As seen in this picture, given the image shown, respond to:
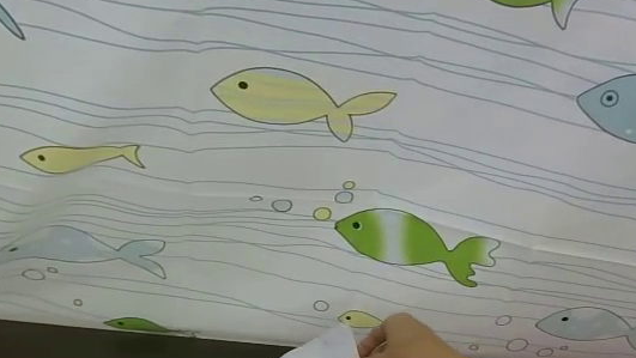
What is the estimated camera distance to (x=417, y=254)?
58.3 cm

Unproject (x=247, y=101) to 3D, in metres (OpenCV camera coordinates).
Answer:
(-0.055, -0.067, 0.484)

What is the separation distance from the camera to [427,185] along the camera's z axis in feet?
1.817

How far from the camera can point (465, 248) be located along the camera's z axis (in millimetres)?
571

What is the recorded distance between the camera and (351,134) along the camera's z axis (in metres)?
0.522

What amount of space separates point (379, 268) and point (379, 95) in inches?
8.24

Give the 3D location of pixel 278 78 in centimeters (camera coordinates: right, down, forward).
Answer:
(-2.9, -8.7, 47.9)

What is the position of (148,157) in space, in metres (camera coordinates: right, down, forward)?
(-0.142, -0.017, 0.516)

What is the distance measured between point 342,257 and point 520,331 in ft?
0.801

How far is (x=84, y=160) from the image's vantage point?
50.6cm

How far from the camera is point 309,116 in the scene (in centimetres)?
50.0

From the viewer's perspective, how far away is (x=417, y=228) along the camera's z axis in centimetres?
57.3

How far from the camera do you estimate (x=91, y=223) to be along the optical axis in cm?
57.3

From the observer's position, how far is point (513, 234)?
55.5cm
